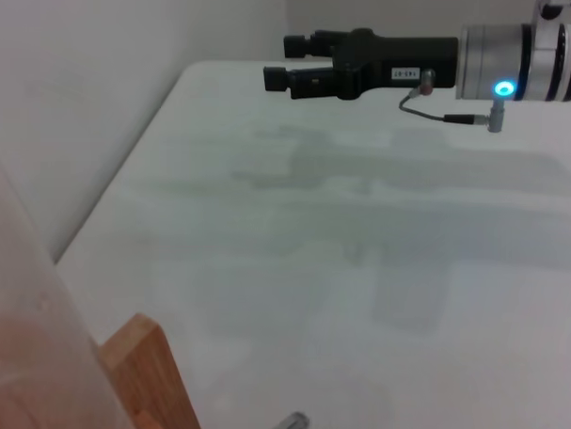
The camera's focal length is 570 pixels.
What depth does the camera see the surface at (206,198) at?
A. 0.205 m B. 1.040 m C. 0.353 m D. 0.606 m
D. 0.606 m
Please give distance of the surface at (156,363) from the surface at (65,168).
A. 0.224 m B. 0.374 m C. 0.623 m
B. 0.374 m
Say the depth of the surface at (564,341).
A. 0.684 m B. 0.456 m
B. 0.456 m
